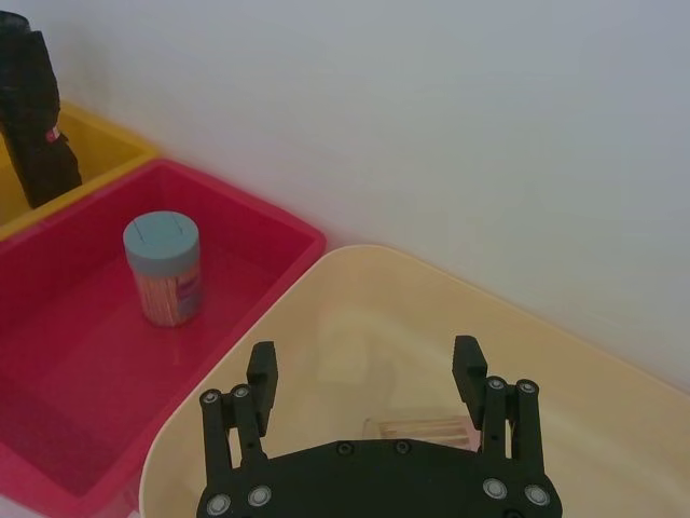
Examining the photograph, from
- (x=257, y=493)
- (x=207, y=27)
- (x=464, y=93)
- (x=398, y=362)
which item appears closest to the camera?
(x=257, y=493)

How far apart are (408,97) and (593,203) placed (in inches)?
5.00

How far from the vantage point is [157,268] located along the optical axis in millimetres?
283

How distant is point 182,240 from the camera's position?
0.289 meters

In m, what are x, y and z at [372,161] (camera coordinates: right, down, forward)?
(0.021, -0.069, 0.297)

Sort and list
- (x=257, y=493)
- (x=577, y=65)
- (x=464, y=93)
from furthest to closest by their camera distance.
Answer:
(x=464, y=93)
(x=577, y=65)
(x=257, y=493)

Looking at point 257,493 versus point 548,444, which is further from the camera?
point 548,444

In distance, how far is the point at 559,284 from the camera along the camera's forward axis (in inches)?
11.56

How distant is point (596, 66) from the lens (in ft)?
0.687

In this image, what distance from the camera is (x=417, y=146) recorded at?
27.6 cm

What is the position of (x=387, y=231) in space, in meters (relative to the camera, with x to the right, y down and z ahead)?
(0.036, -0.022, 0.332)

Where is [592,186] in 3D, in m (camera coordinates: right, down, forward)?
(0.144, -0.042, 0.243)

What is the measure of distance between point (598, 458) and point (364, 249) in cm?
22.6

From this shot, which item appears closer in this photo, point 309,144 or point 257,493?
point 257,493

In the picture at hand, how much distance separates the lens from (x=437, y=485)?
4.02 inches

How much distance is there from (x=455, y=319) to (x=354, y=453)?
0.239 m

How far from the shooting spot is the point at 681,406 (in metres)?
0.277

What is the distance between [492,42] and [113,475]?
0.949ft

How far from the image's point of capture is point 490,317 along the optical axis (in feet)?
1.039

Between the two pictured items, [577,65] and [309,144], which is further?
[309,144]

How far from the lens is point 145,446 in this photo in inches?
8.26

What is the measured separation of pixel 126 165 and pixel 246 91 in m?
0.128

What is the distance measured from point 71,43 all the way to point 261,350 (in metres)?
0.372
